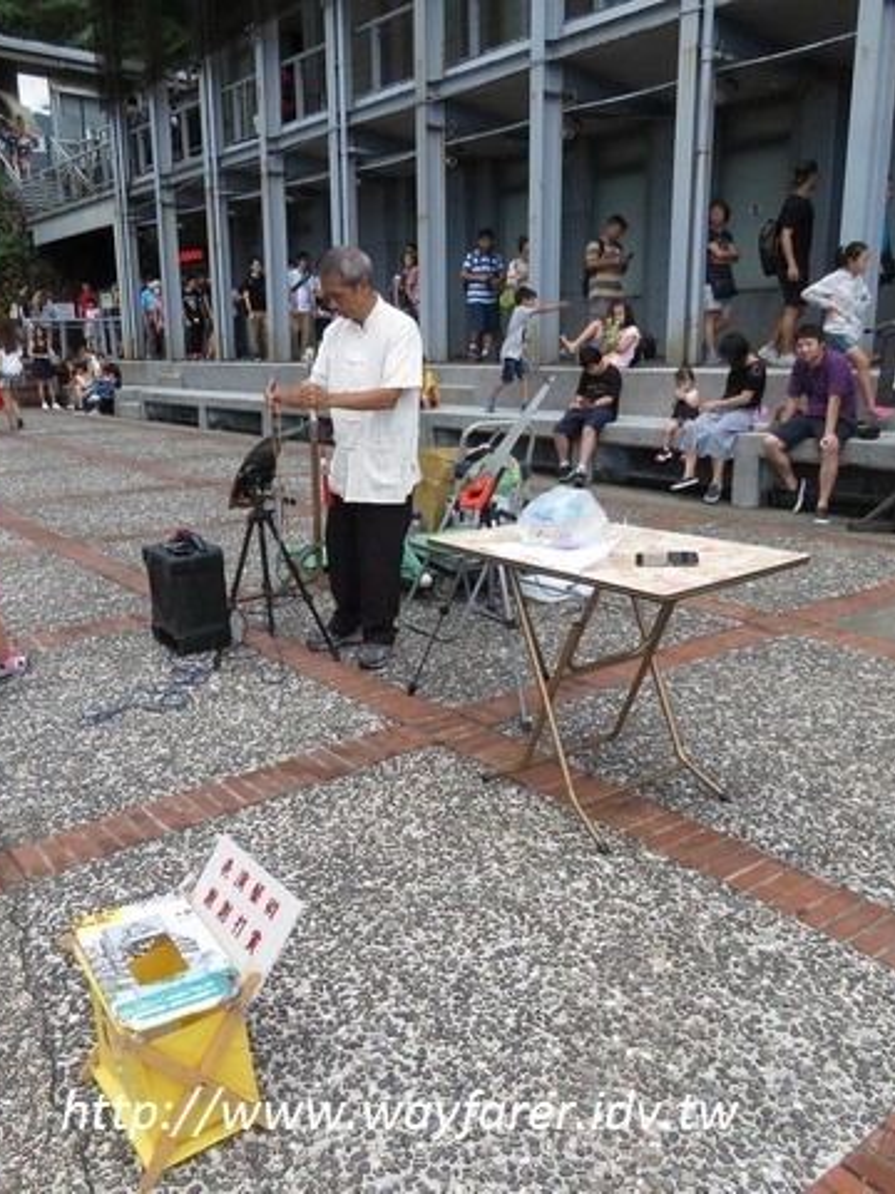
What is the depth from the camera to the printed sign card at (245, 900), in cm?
212.5
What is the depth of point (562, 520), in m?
3.26
